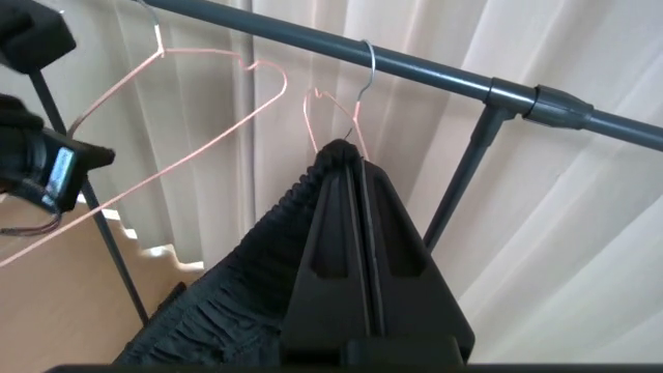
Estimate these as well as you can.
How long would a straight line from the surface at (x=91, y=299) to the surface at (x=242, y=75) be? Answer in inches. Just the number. 43.1
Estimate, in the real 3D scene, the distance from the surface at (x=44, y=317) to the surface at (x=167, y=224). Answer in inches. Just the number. 20.5
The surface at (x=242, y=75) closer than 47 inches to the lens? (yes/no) yes
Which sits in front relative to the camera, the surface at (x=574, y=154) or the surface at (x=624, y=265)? surface at (x=574, y=154)
